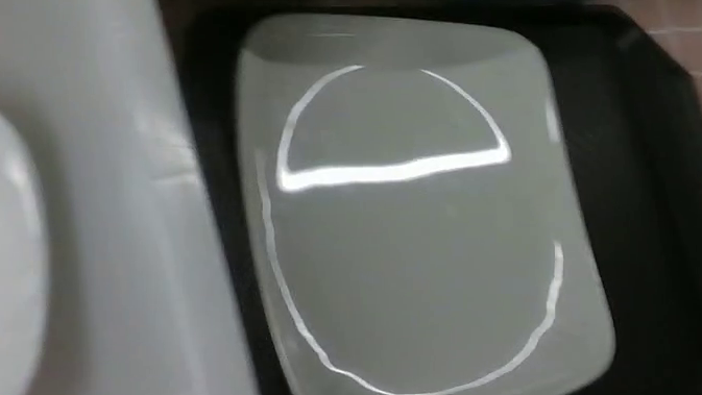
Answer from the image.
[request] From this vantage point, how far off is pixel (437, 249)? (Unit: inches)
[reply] 21.1 inches
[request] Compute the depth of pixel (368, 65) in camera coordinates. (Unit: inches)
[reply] 21.4 inches
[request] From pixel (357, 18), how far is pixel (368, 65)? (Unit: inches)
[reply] 1.1 inches
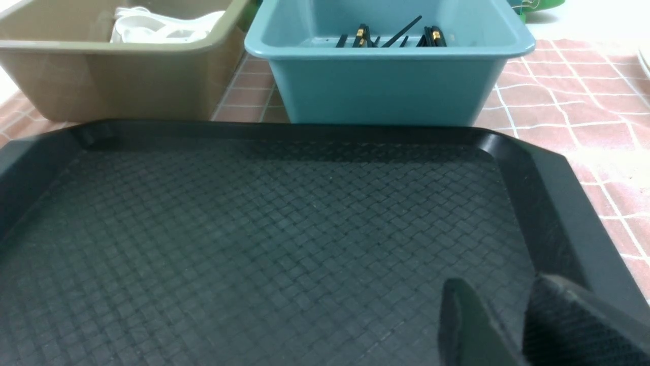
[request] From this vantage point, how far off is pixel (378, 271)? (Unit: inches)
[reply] 11.7 inches
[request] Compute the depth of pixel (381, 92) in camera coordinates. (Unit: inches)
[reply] 15.4 inches
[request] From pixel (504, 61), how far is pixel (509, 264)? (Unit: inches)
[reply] 6.2 inches
